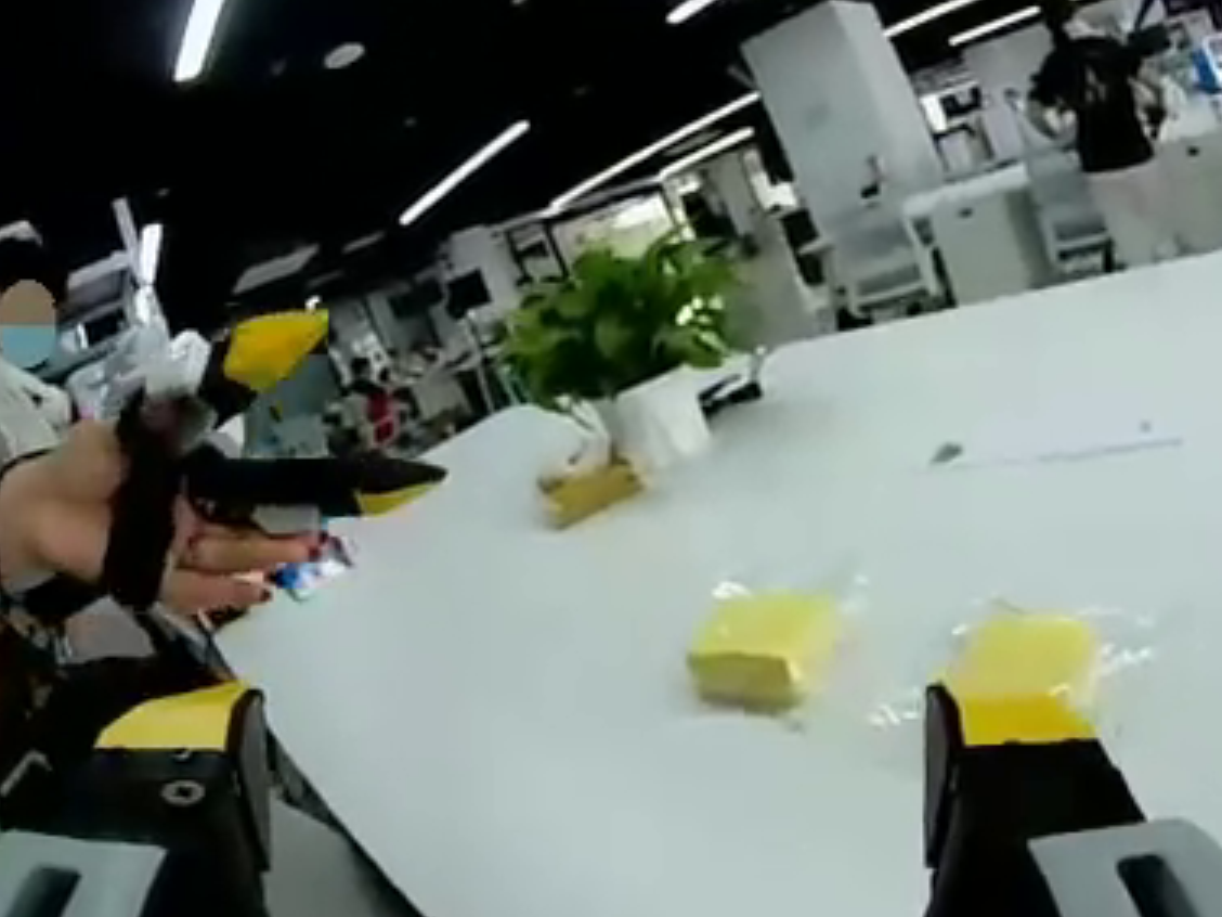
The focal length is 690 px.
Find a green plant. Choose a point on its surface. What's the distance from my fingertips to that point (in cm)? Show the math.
Where the fingertips would meet: at (649, 675), depth ≈ 12.8 cm
Green plant: at (599, 333), depth ≈ 86.9 cm
Forward = object depth − fingertip depth = 86.9 − 12.8 = 74.1 cm
Right of the fingertips ≈ -0.3 cm
Down from the fingertips ≈ -13.4 cm
Distance = √(forward² + right² + down²) = √(74.1² + (-0.3)² + (-13.4)²) = 75.3 cm
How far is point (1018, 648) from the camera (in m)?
0.295
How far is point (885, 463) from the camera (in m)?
0.685
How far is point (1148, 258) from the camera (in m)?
2.151
